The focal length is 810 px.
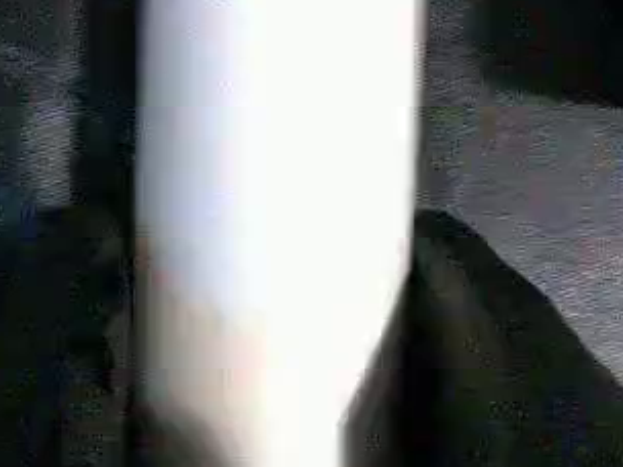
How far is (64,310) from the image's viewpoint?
86 mm

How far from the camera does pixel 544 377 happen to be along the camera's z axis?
3.32 inches

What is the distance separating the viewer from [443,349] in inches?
3.73

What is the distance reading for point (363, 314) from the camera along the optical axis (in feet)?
0.32

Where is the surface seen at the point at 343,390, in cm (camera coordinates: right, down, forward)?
(0.3, 1.8, 9.7)

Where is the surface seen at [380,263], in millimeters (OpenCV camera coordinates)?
(8, 4, 100)

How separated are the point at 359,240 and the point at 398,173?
1.0 centimetres

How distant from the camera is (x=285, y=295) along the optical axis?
95 millimetres

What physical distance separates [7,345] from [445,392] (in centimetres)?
4.7

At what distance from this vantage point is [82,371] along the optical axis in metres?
0.08

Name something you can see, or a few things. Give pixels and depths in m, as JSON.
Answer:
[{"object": "leg", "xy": [283, 91], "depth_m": 0.094}]

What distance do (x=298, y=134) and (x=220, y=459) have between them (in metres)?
0.04

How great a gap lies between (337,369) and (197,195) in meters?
0.03

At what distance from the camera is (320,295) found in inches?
3.78

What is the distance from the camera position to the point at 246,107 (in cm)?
9.4
